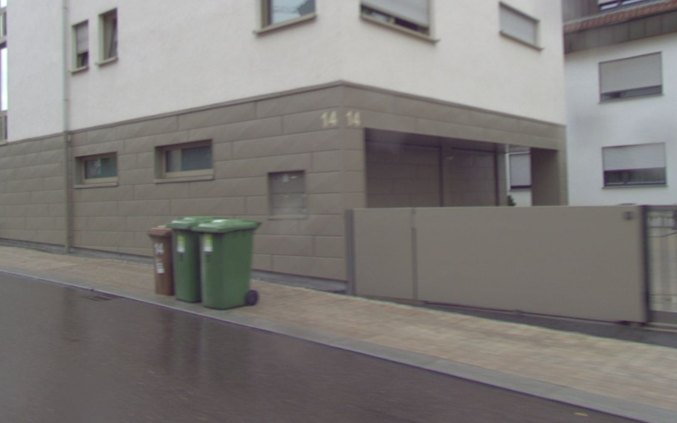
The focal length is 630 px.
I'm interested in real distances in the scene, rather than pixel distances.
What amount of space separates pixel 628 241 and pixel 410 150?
6897 millimetres

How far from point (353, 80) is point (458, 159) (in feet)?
20.1

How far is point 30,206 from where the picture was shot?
49.9 feet

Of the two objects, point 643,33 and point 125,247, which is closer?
point 125,247

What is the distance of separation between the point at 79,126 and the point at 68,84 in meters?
1.06

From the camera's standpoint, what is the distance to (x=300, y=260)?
9342 mm

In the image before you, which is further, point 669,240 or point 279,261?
point 279,261

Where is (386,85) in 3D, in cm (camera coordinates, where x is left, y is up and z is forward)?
(-74, 189, 955)

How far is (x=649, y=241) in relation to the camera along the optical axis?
6295 mm

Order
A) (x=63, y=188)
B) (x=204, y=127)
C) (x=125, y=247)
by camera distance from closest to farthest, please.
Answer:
(x=204, y=127) → (x=125, y=247) → (x=63, y=188)

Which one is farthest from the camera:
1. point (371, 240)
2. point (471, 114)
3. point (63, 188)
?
point (63, 188)

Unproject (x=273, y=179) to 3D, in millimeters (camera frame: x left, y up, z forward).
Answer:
(1016, 495, 9804)

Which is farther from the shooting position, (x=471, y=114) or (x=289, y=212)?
(x=471, y=114)

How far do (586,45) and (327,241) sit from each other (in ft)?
51.7

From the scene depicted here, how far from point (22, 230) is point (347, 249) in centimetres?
1029

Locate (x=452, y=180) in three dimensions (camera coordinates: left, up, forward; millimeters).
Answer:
(-2575, 695, 14118)

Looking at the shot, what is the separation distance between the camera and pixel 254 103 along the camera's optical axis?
9957 millimetres

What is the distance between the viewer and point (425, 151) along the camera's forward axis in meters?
13.4

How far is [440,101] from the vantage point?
1070 centimetres

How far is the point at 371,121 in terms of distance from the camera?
365 inches

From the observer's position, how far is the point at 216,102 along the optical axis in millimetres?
10553

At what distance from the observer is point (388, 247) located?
8366 millimetres

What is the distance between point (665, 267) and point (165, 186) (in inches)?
333
